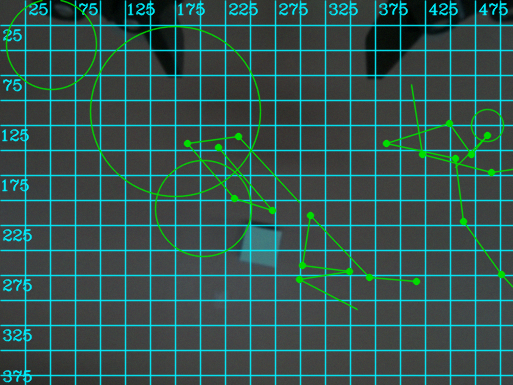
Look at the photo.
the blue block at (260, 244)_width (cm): 6
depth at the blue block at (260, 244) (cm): 53
